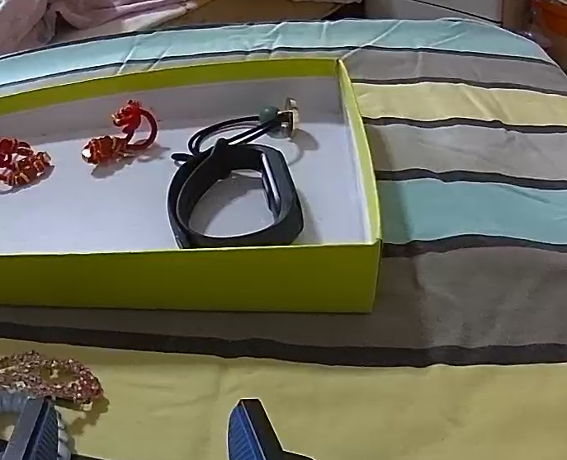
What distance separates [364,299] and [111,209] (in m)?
0.13

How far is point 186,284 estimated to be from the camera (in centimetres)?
17.5

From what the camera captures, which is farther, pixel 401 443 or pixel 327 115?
pixel 327 115

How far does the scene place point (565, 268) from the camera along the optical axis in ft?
0.63

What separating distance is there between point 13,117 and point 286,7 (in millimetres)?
942

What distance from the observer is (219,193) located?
237 mm

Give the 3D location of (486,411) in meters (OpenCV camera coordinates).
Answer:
(0.071, 0.056, 0.152)

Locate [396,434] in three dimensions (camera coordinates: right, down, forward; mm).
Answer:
(39, 62, 149)

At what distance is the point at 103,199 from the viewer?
24.0 centimetres

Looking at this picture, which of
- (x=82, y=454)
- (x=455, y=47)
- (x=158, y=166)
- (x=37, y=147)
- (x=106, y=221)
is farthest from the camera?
(x=455, y=47)

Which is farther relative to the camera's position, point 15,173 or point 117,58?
point 117,58

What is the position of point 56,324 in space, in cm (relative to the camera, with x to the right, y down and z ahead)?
(-8.9, 3.7, 18.4)

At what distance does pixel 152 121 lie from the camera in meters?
0.27

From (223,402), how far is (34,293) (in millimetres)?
89

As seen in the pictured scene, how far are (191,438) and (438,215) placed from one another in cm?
14.2

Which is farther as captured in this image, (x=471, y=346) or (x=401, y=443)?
(x=471, y=346)

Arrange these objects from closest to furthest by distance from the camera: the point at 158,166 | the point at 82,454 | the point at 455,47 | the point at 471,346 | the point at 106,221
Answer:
the point at 82,454
the point at 471,346
the point at 106,221
the point at 158,166
the point at 455,47

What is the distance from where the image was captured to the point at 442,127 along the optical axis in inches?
10.86

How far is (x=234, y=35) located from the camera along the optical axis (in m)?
0.39

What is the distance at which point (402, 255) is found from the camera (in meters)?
0.20

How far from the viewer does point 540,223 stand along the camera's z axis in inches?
8.44

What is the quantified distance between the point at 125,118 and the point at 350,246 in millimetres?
160
